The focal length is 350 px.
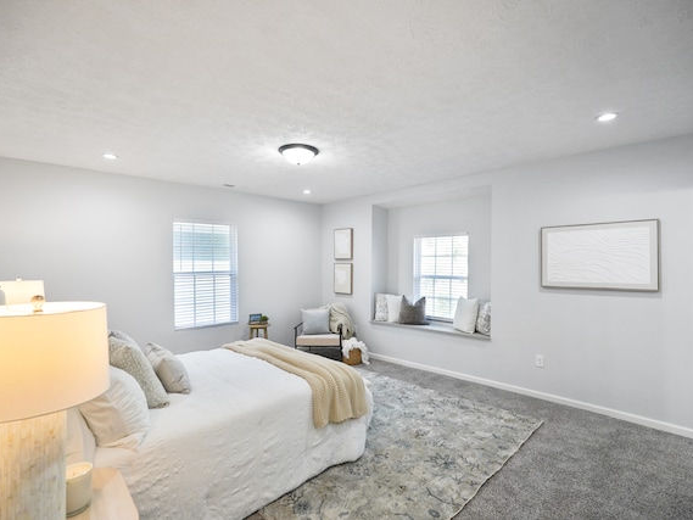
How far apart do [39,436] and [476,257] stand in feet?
15.9

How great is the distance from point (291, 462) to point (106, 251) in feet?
11.3

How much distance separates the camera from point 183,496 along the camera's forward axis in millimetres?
1861

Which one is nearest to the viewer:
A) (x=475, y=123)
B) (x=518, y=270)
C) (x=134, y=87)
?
(x=134, y=87)

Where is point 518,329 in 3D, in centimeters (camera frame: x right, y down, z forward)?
(198, 80, 407)

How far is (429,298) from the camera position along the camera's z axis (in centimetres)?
555

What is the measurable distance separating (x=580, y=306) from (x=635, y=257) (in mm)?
668

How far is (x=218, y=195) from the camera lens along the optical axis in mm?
5144

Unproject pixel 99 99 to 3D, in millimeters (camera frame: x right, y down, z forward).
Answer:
(-1669, -1084, 2369)

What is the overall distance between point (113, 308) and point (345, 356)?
10.1 ft

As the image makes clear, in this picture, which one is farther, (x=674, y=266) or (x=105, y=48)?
(x=674, y=266)

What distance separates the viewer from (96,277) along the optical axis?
13.5ft

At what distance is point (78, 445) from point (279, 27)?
7.11ft

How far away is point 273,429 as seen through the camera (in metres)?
2.26

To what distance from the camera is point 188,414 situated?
2.09m

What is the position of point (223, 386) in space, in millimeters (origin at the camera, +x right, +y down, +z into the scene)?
(-890, 915, 2537)

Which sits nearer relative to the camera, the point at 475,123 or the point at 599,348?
the point at 475,123

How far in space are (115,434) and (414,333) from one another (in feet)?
13.1

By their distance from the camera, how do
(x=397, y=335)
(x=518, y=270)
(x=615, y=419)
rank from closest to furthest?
(x=615, y=419)
(x=518, y=270)
(x=397, y=335)

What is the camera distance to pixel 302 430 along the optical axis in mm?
2401

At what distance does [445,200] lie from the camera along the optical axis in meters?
5.21

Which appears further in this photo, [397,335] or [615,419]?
[397,335]

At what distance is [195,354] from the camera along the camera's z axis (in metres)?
3.38
